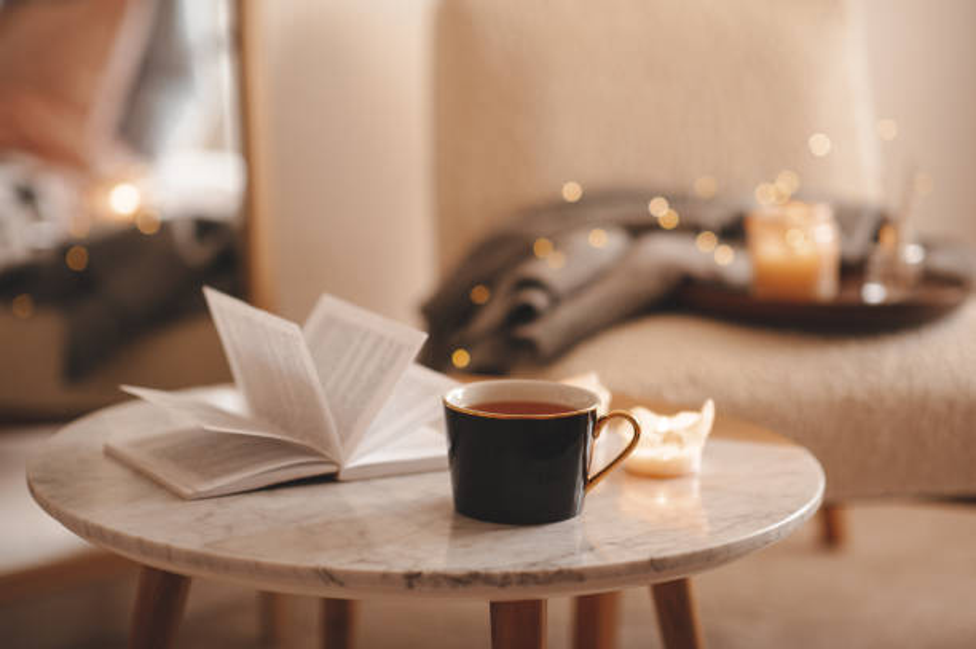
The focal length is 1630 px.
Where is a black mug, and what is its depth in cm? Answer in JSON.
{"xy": [525, 448], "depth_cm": 108.2}
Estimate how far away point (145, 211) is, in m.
1.978
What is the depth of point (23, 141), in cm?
190.6
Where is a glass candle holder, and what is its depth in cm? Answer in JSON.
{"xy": [794, 252], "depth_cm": 168.7}
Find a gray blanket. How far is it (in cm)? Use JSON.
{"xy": [589, 275], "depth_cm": 174.9}
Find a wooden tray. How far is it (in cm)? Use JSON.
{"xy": [834, 310], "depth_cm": 162.3}
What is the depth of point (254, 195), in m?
2.029
